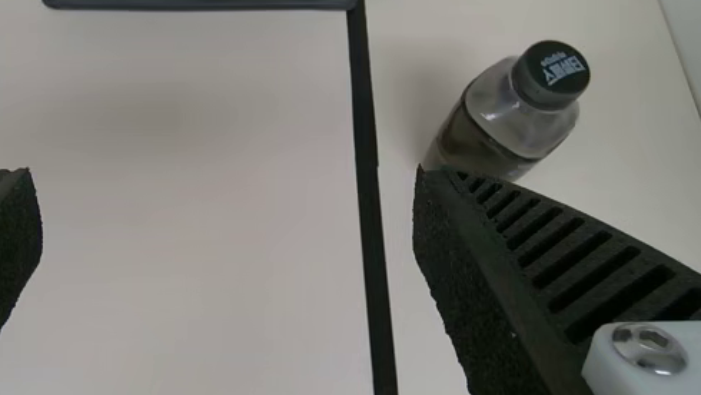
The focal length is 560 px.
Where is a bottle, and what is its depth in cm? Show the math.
Location: (502, 122)
Edge pixels: (465, 87), (558, 144)
Apparent span = √((558 − 465)² + (144 − 87)²) = 109 px
Real span ≈ 6.7 cm
Depth = focal length × real span / apparent span = 560 × 6.7 / 109 = 34.4 cm
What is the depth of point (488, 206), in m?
0.098
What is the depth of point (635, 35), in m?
0.543
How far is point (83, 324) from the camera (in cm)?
40.7
